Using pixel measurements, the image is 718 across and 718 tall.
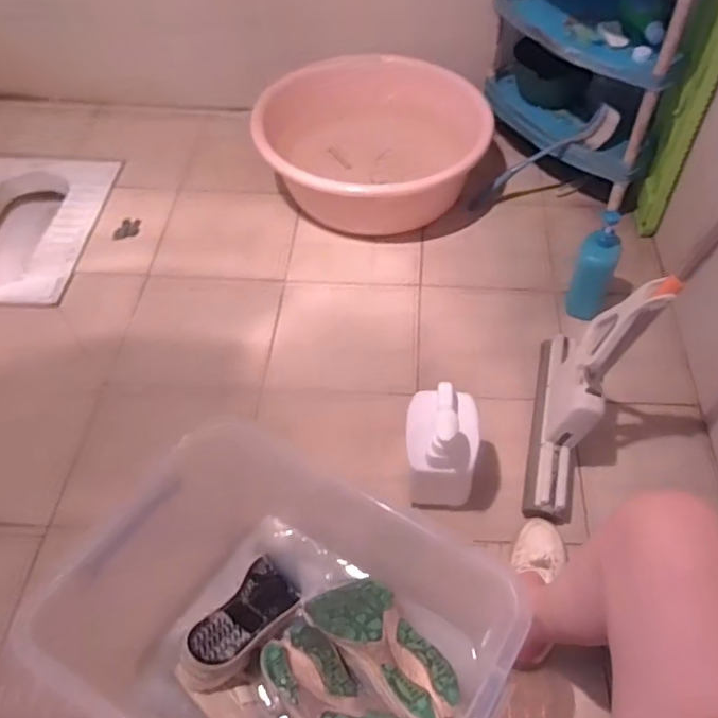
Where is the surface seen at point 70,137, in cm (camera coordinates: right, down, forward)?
(-76.4, -58.3, 182.7)

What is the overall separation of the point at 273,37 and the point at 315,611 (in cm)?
142.0

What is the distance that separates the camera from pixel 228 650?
2.454ft

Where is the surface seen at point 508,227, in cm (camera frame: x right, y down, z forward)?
(36.9, -31.0, 146.0)

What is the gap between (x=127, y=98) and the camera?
6.063ft

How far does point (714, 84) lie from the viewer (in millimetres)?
1119

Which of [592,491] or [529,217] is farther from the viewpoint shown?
[529,217]

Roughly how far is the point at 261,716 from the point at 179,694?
0.133 metres

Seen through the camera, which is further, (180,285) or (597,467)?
(180,285)

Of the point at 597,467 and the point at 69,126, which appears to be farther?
the point at 69,126

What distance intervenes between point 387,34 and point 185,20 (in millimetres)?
522

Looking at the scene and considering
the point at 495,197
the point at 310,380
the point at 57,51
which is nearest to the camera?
the point at 310,380

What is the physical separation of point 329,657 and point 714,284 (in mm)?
918

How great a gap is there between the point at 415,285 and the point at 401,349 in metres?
0.181

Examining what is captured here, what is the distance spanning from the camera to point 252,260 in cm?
146.2

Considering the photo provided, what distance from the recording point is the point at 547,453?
3.231ft

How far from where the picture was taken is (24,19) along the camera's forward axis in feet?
5.692

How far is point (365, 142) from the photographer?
1573 millimetres

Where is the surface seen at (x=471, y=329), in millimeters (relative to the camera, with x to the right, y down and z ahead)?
(248, -58, 1288)

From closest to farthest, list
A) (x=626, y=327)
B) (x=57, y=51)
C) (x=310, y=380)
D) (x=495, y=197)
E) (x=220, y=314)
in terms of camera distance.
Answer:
1. (x=626, y=327)
2. (x=310, y=380)
3. (x=220, y=314)
4. (x=495, y=197)
5. (x=57, y=51)

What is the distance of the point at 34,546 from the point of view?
102.1 cm

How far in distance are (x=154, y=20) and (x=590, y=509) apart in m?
1.593

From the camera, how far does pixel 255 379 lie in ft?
4.005
